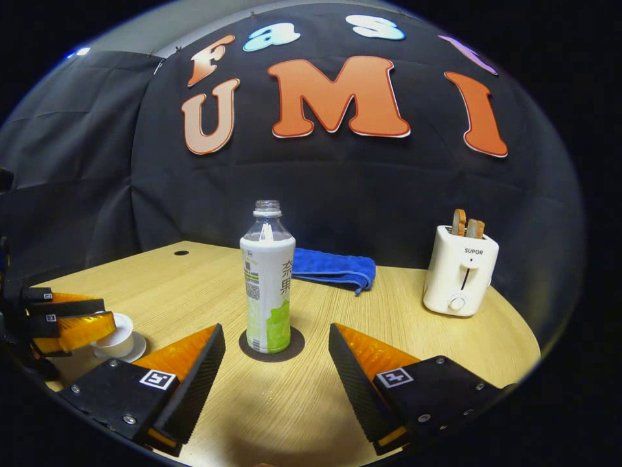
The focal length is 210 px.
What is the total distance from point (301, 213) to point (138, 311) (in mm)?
446

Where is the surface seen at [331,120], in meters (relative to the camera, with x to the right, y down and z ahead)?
(0.060, -0.297, 0.422)

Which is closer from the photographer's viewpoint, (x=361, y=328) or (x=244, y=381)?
(x=244, y=381)

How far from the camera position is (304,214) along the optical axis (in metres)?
0.53

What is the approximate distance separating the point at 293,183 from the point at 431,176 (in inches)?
13.30

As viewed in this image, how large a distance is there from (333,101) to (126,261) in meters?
0.79

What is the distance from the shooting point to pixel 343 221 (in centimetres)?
50.1

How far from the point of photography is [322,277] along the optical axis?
423mm

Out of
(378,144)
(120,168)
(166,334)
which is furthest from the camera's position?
(120,168)

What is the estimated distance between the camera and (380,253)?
502 mm

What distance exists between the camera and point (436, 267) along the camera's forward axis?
306 mm

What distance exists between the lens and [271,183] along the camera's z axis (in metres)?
0.53

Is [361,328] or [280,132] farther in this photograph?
[280,132]

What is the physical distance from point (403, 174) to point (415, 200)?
0.236 ft

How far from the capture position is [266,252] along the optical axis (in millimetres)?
177

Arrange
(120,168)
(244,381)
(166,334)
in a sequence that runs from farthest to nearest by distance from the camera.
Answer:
1. (120,168)
2. (166,334)
3. (244,381)

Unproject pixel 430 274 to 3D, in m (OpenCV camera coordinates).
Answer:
(0.232, 0.083, 0.343)

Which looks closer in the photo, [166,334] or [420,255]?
[166,334]

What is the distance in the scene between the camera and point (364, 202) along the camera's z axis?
1.542 feet

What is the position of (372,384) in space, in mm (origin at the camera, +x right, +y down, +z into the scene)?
(32, 76, 67)

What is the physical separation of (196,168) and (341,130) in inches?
19.03

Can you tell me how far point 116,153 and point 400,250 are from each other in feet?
3.92

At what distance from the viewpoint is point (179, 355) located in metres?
0.08
